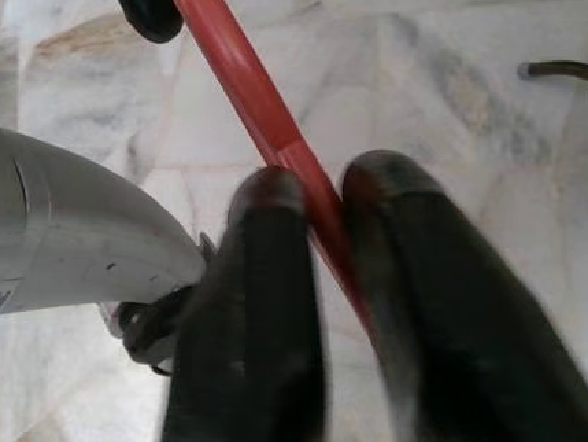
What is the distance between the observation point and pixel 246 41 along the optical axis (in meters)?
0.101

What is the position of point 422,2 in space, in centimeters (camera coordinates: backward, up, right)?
(-98.2, 39.5, 23.3)

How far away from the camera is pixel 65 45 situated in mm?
1147

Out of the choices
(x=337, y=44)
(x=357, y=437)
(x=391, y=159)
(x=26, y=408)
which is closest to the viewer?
(x=391, y=159)

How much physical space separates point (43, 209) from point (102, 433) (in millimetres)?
605

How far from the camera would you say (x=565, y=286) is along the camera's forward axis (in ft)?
2.440

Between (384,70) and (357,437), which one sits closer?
(357,437)

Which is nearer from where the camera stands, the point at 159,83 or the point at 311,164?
the point at 311,164

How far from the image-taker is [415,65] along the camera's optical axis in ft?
3.039

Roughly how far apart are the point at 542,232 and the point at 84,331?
2.251 ft

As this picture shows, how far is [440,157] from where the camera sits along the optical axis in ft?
2.773

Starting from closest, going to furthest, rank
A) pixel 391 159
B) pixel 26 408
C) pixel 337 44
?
pixel 391 159 < pixel 26 408 < pixel 337 44

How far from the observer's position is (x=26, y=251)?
28.2 cm

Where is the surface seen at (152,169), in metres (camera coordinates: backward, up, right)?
(-0.951, 0.089, -0.246)

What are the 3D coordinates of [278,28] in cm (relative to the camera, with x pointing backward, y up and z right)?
(-103.4, 36.8, -2.9)

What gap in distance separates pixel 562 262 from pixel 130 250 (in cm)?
61.7

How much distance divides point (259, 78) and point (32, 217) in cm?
22.0

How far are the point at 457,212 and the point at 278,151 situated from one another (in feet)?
0.118

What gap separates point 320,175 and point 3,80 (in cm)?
125.7

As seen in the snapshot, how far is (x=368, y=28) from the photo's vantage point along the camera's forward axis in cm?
98.6

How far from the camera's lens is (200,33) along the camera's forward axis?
10.0 centimetres

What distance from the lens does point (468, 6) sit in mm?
954
